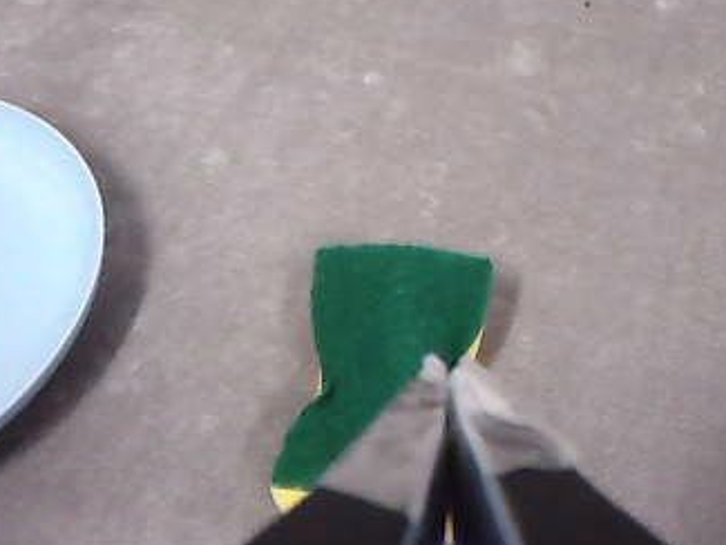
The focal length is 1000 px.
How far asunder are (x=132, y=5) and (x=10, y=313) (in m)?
0.192

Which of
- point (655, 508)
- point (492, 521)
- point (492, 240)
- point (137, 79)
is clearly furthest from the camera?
point (137, 79)

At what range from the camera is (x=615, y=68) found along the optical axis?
0.473m

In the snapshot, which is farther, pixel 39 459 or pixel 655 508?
pixel 39 459

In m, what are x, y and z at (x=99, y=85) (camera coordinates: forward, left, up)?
(0.487, 0.125, 0.089)

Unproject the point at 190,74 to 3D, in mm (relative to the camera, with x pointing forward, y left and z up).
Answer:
(487, 82, 95)

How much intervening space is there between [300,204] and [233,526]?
14.1 cm

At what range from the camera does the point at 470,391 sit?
0.391 ft

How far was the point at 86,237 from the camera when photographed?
0.410 metres

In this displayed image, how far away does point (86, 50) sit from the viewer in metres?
0.501

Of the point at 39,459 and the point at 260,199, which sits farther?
the point at 260,199

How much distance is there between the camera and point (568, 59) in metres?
0.478

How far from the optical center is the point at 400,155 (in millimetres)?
448

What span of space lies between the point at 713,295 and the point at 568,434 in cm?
8.6

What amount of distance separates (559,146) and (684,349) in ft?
0.373

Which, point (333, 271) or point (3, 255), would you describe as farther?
point (3, 255)

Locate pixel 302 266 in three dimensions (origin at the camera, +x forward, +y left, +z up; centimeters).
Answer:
(41.5, 2.4, 0.2)

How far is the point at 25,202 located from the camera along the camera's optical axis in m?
0.434

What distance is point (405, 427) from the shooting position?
0.362 feet

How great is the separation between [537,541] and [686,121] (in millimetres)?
396

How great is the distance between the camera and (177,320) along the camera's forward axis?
1.325 ft

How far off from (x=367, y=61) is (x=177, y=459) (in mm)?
215

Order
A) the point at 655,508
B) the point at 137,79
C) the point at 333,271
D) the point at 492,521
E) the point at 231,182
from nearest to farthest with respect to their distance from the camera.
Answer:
the point at 492,521
the point at 655,508
the point at 333,271
the point at 231,182
the point at 137,79
